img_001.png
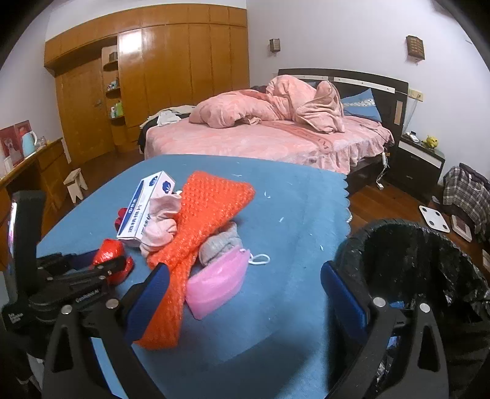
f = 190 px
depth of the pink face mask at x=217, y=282 16.8 cm
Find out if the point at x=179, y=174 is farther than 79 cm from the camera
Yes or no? No
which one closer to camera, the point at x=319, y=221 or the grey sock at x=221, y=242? The grey sock at x=221, y=242
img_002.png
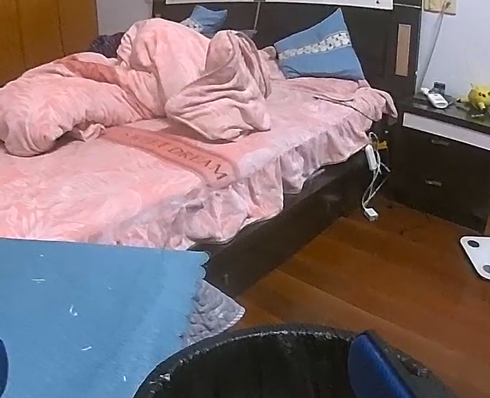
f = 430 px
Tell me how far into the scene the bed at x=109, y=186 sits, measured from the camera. 100.4 cm
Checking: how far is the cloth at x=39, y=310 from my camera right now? 51.2 cm
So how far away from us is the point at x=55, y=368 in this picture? 42.4 cm
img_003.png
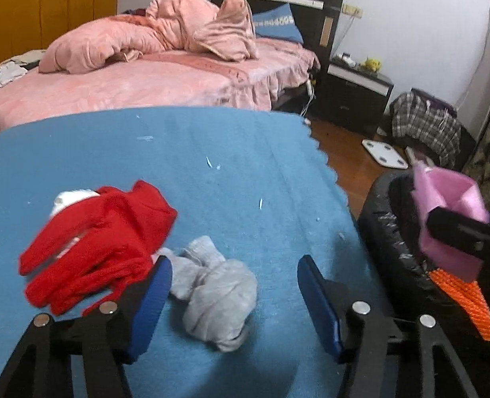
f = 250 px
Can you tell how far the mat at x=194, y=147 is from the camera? 27.4 cm
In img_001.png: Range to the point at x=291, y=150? 74.1 cm
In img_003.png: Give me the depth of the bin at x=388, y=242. 17.3 cm
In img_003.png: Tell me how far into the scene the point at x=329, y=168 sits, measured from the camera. 29.9 cm
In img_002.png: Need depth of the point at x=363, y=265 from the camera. 151.2 cm
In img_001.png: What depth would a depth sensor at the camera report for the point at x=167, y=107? 257.2 cm
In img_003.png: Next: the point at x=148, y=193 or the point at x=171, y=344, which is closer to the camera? The point at x=171, y=344
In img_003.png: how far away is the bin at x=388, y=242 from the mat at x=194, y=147 22.4 cm
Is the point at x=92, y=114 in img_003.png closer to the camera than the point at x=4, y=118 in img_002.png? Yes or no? Yes
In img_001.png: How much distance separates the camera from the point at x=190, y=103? 274.9 cm
